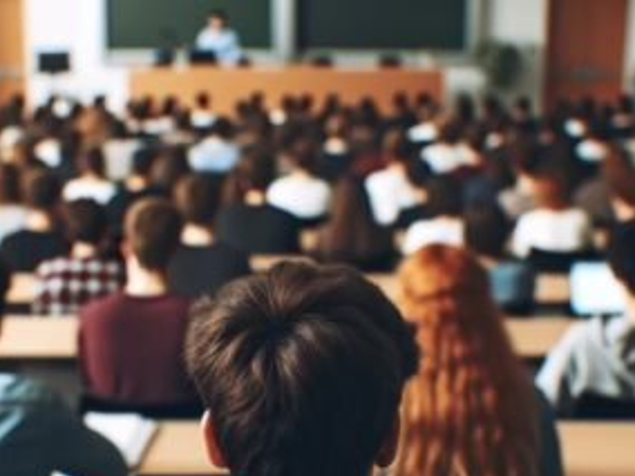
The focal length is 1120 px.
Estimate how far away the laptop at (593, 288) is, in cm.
460.9
